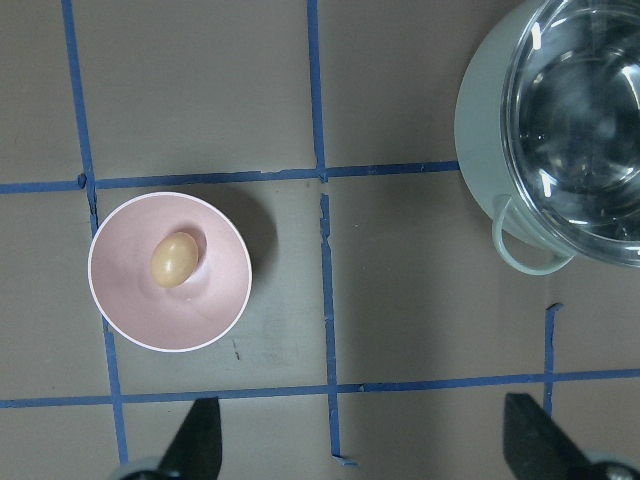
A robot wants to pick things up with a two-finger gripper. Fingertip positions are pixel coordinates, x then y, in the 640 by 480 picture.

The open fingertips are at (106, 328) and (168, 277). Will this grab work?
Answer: Yes

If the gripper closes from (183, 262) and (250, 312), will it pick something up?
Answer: Yes

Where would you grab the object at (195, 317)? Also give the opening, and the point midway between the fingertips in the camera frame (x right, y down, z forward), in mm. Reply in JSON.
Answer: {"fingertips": [[184, 255], [237, 324]], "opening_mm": 90, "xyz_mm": [-116, 50, 480]}

